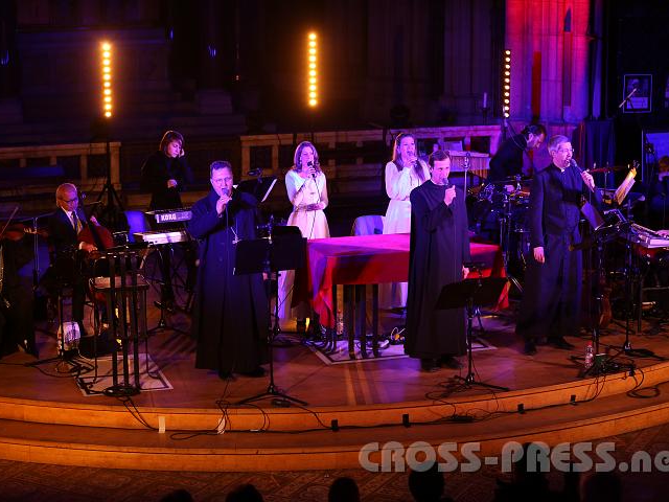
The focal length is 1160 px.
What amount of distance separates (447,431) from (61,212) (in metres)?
4.12

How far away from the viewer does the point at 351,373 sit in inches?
382

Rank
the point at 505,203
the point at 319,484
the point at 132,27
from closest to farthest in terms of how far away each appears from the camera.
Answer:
the point at 319,484, the point at 505,203, the point at 132,27

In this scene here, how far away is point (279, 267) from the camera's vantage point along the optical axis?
29.4 feet

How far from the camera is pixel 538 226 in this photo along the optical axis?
33.2 feet

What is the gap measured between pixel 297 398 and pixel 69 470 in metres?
1.79

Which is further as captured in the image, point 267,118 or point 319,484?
point 267,118

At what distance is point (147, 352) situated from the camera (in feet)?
33.9

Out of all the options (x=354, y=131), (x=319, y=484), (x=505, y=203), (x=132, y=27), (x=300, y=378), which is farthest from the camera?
(x=132, y=27)

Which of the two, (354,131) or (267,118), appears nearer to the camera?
(354,131)

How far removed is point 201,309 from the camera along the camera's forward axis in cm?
939

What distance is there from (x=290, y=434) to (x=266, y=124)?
13.6 m

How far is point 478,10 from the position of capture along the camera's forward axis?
21896mm

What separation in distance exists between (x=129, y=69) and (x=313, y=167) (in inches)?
458

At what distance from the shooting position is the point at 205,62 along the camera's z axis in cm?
2098

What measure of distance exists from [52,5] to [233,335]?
13467mm

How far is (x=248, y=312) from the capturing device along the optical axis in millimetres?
9382

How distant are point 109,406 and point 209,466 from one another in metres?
1.00

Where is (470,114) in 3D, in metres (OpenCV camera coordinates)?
(2.56, -2.56, 21.82)

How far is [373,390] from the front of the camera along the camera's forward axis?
363 inches

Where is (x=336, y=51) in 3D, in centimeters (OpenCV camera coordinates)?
(3, -443, 2581)

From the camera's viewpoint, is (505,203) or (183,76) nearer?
(505,203)

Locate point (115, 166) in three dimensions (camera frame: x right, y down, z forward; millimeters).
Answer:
(-3123, -1200, 16557)
